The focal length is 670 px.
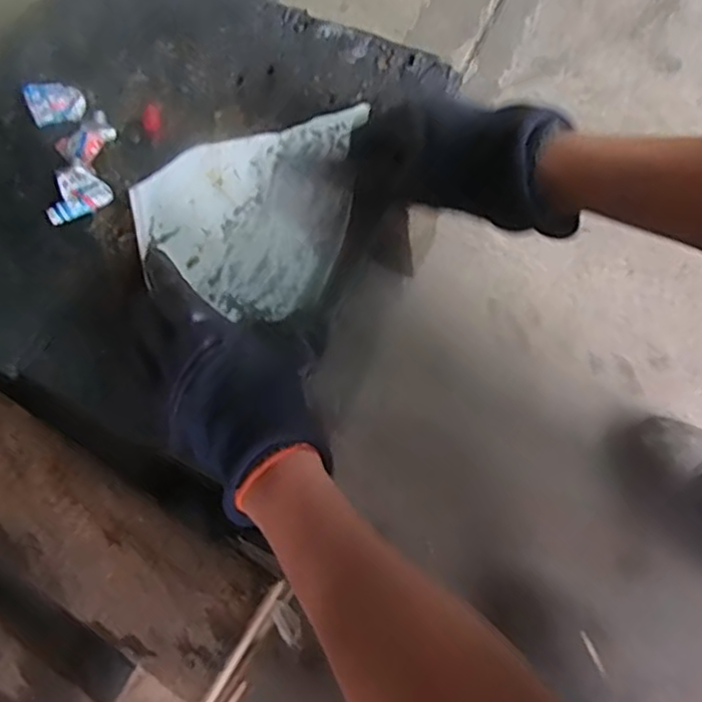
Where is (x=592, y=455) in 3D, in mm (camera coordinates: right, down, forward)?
(253, 109, 702)

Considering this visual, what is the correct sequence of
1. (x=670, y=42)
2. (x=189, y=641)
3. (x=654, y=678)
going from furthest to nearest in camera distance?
(x=670, y=42)
(x=654, y=678)
(x=189, y=641)

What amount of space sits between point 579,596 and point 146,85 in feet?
2.042

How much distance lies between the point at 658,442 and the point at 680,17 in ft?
1.866

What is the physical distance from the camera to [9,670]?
0.560 m

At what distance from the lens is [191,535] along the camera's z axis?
1.917 feet

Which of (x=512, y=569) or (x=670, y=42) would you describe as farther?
(x=670, y=42)

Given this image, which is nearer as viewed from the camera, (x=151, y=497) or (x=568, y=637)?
(x=151, y=497)

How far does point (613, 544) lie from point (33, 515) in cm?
56.5

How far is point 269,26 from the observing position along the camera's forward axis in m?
0.518

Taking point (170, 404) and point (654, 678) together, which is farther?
point (654, 678)

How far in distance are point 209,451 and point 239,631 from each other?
245 mm

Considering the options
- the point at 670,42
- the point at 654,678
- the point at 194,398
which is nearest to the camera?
the point at 194,398

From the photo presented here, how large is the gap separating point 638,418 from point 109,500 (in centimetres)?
51.8

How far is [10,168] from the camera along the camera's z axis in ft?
1.649

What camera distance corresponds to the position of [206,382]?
389 mm

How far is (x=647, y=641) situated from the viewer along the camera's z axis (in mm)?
661

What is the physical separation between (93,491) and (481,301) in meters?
0.442

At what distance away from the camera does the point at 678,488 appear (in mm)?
657

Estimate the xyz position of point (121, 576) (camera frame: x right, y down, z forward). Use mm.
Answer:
(-197, 193, 574)

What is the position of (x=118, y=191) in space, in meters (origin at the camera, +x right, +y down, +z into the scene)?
(-0.170, -0.116, 0.490)

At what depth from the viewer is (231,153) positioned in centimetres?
47.7

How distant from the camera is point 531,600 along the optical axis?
684mm
